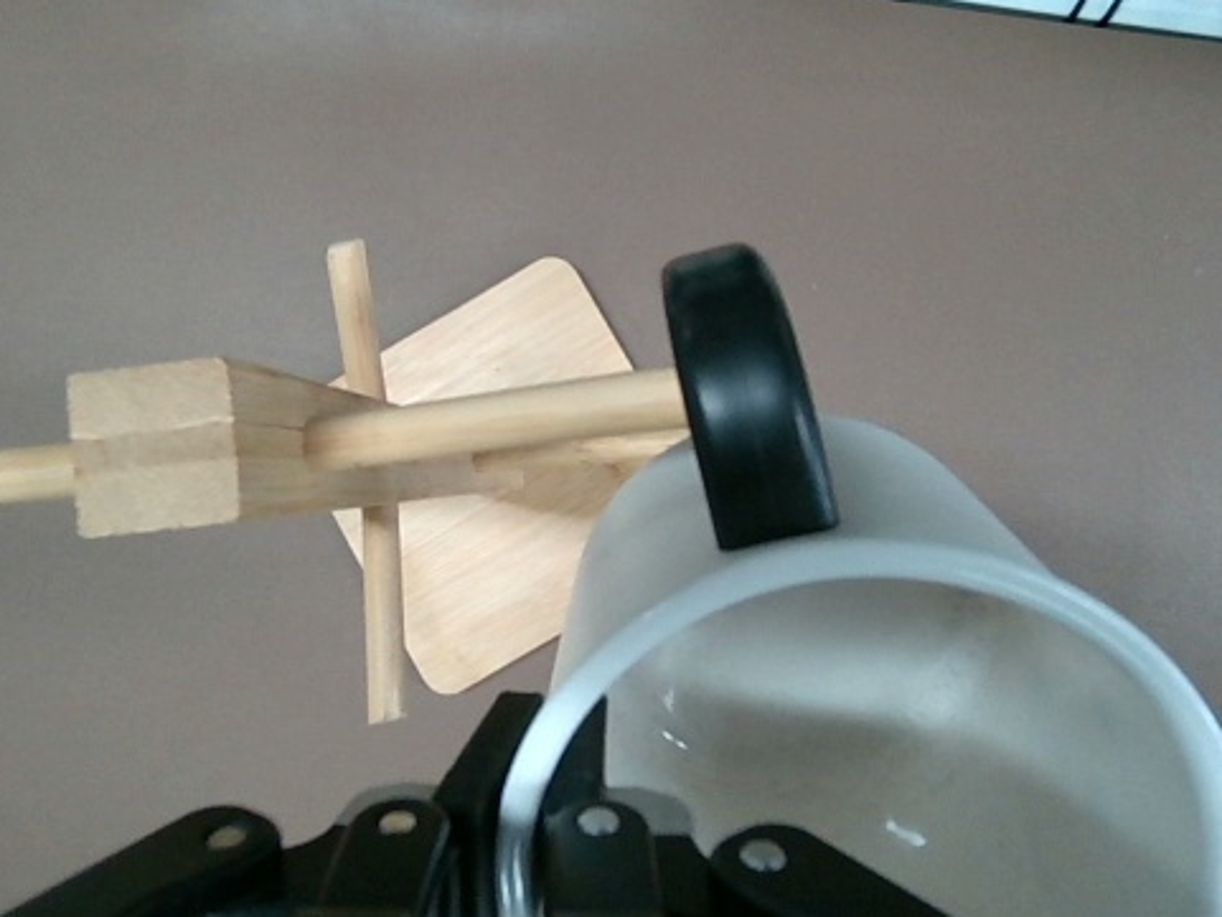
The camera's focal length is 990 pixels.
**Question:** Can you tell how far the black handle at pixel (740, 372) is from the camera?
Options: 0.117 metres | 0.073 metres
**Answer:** 0.117 metres

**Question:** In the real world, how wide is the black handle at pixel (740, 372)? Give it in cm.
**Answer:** 1.5 centimetres

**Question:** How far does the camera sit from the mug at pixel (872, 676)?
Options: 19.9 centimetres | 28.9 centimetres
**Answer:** 19.9 centimetres

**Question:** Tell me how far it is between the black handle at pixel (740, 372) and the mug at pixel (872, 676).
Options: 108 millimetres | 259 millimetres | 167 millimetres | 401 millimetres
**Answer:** 108 millimetres

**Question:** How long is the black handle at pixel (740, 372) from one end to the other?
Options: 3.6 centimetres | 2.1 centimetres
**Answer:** 3.6 centimetres

